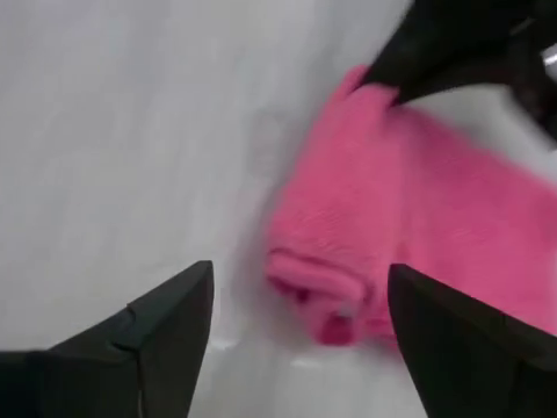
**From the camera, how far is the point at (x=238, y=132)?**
19.1 centimeters

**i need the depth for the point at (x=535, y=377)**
5.6 centimeters

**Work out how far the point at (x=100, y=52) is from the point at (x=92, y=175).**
6.7 centimeters

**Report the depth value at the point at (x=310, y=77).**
22.1 centimeters

